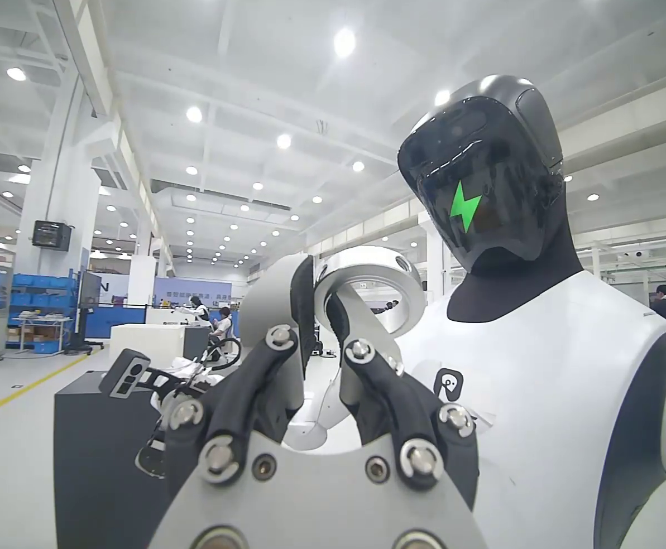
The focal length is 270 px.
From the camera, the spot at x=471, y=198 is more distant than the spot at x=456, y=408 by 24.2 cm.
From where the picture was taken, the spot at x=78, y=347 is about 499.3 cm away.
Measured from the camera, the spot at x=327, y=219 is 849.8 cm away.
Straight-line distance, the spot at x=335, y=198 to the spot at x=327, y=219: 97.8 cm.
